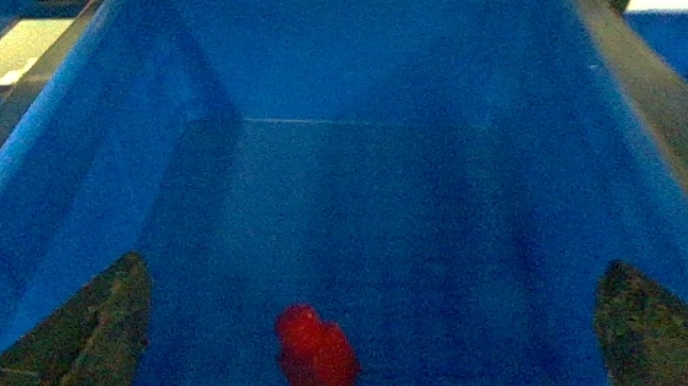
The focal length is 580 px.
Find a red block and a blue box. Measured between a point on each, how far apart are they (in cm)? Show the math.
Red block: pixel (318, 356), depth ~ 31.7 cm
Blue box: pixel (62, 161), depth ~ 31.9 cm
Offset across the image ~ 17.6 cm
Depth offset = 31.9 - 31.7 = 0.2 cm
Distance = sqrt(offset across the image**2 + depth offset**2) = sqrt(17.6**2 + 0.2**2) = 17.6 cm
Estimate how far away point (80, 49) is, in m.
0.361
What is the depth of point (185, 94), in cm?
53.0
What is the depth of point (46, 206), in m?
0.300
